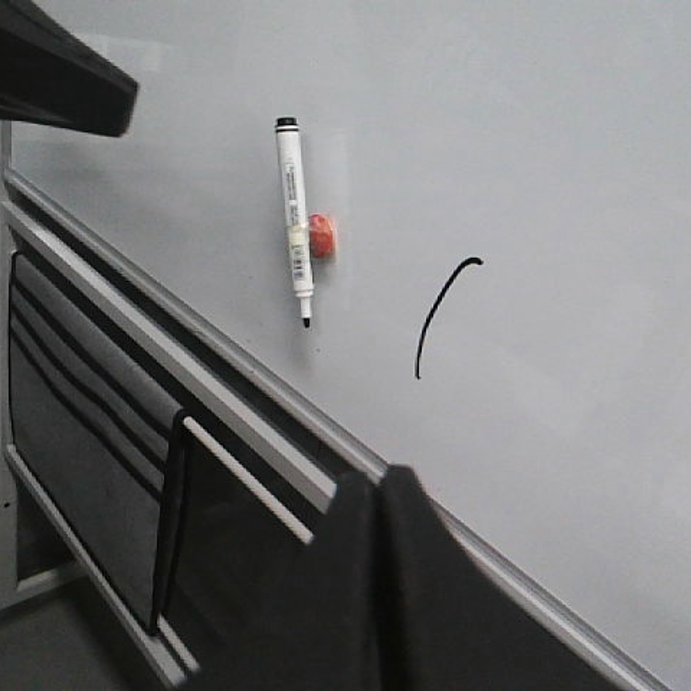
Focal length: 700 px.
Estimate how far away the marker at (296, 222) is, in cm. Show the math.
True span: about 13.2 cm
Endpoints: (286, 119), (308, 326)
Span in the image = sqrt((308 - 286)^2 + (326 - 119)^2) = 208 px
Distance = focal length * true span / span in the image = 700 * 13.2 / 208 = 44.4 cm
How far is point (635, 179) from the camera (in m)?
0.316
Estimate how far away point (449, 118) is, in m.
0.382
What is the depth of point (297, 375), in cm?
51.2
